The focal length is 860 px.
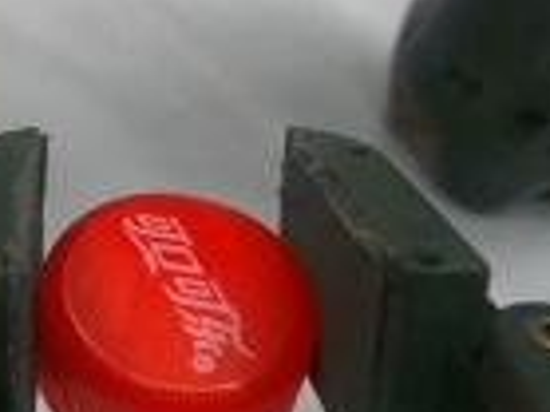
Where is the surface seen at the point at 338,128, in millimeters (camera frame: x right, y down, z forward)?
(14, -19, 214)

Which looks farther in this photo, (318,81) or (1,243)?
(318,81)

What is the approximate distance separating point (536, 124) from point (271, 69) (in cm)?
7.3

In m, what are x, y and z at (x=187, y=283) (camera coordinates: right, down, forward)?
(-0.009, 0.007, 0.085)

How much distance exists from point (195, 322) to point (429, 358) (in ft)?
0.067

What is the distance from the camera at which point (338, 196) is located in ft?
0.296

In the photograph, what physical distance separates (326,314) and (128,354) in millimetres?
22

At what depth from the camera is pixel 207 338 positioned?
8.1cm

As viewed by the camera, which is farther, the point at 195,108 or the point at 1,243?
the point at 195,108

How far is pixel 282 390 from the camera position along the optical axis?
82 mm

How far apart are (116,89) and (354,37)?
6.6cm

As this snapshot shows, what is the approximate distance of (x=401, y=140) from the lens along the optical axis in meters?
0.210

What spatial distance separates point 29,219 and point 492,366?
0.042m

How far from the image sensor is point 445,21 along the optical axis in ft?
0.570

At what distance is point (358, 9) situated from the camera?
0.243m

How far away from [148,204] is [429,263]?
0.095 ft

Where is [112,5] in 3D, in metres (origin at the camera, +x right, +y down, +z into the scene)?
(-0.045, -0.055, 0.232)

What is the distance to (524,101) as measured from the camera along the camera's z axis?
6.74 inches

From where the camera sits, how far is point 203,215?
0.092 m

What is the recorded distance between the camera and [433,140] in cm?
19.1
